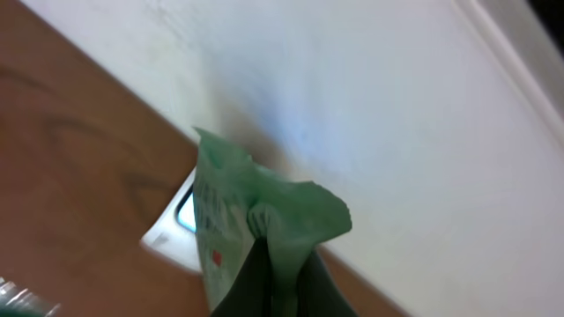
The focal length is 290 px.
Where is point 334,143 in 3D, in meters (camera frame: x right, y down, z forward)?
(0.064, -0.016, 0.331)

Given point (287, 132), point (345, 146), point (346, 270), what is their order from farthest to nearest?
point (346, 270)
point (287, 132)
point (345, 146)

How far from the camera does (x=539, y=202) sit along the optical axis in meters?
0.292

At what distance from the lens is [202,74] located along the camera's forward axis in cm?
33.8

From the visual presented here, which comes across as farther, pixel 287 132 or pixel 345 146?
pixel 287 132

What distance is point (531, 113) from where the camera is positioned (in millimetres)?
237

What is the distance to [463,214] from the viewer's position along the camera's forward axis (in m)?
0.334

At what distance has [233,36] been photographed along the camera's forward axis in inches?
11.27

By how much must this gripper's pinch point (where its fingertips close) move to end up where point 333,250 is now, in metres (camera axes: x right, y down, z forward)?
(0.097, 0.132, 0.415)

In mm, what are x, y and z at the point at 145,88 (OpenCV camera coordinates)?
(-186, -96, 397)

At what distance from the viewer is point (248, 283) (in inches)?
2.67

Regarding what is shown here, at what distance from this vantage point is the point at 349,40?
0.245m

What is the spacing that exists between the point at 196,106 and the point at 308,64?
0.178 meters

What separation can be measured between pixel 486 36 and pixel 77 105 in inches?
17.32

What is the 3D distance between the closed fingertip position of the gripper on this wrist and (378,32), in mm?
211

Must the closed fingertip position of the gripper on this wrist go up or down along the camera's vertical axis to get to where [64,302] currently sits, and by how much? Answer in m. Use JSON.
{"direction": "down", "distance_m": 0.113}

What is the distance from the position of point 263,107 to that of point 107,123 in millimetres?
211

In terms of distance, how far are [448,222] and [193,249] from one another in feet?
1.029

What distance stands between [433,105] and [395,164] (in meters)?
0.082

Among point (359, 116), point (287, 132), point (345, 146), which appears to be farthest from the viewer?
point (287, 132)

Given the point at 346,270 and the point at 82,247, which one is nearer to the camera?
the point at 82,247

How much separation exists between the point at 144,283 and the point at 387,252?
351 millimetres

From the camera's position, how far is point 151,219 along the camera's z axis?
36.4cm

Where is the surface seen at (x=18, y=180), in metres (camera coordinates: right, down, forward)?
(-0.278, 0.025, 0.302)

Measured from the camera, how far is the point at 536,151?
0.258 metres

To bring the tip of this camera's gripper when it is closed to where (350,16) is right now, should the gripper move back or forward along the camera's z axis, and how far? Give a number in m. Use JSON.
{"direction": "forward", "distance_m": 0.138}

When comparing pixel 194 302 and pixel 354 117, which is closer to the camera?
pixel 354 117
